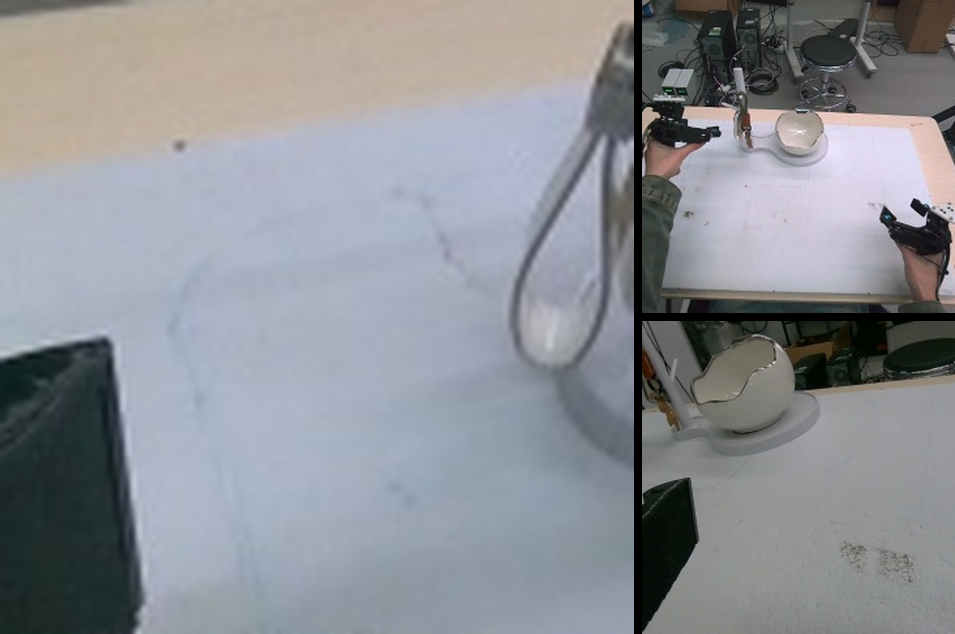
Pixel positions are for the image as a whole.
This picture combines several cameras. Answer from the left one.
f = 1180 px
**Question:** Where along the depth axis is point (214, 138), counting from the camera? (Unit: cm)
**Answer:** About 33.3 centimetres

**Question:** Of point (225, 100) and point (306, 479), which has the smaller depth?
**Answer:** Point (306, 479)

**Question:** Say how far point (306, 479) is from point (225, 100). (Unit: cm)
**Answer:** About 14.0 centimetres

**Question:** Please tell me the depth of point (468, 538) as seen from the camera. (Unit: cm)
**Answer:** About 26.3 centimetres

